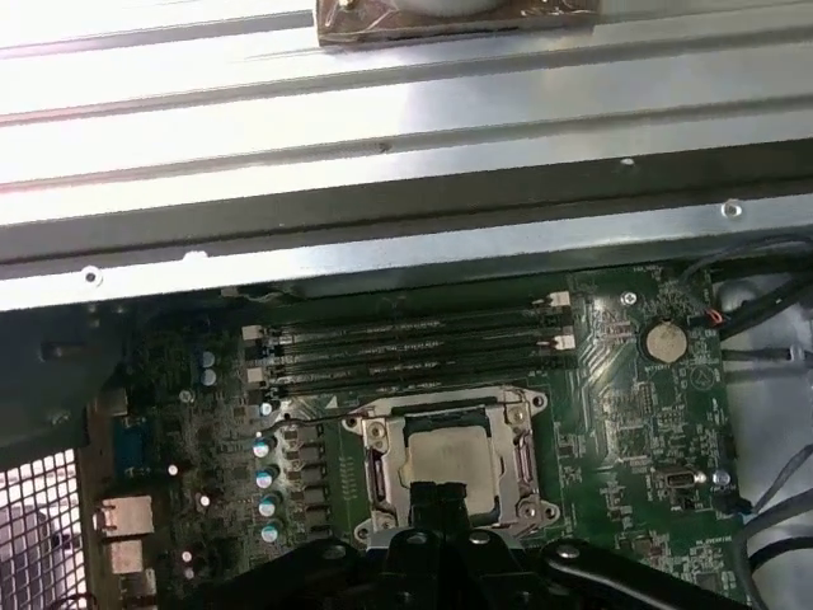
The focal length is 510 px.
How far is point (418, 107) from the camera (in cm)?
28.2
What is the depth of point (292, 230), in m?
0.11
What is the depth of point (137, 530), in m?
0.22
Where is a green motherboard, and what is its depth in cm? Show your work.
Position in the image: (565, 394)
Edge pixels: (119, 451), (729, 431)
Apparent size = √((729 − 119)² + (451 − 431)²) = 610 px
Real size ≈ 30.2 cm
Depth = focal length × real size / apparent size = 510 × 30.2 / 610 = 25.2 cm
